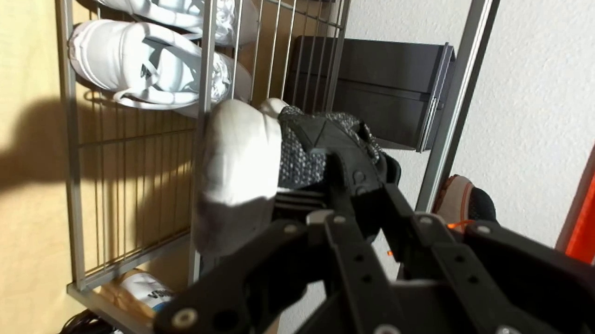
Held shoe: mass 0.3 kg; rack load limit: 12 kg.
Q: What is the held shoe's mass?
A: 0.3 kg
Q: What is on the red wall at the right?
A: The wall at the right is white, not red.
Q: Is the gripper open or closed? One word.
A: Closed
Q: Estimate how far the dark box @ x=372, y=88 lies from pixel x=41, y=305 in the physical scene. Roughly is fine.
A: 68 cm
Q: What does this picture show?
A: A black gripper holds a grey and white shoe beside a metal wire rack with white sneakers on it.
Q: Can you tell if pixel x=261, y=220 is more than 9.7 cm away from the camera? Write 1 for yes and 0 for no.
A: 1
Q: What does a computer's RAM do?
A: Temporarily stores data in use
